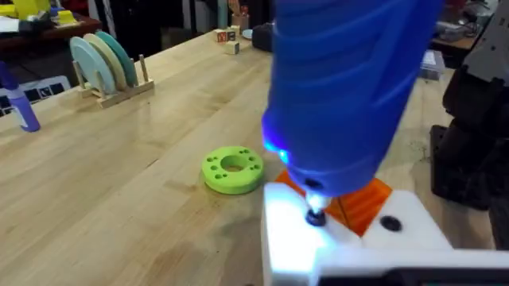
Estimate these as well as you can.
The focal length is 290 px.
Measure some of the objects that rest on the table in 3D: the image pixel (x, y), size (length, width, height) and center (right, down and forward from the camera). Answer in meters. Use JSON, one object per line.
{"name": "green ring", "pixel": [234, 170], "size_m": [0.082, 0.078, 0.021], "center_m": [-0.030, 0.041, 0.410]}

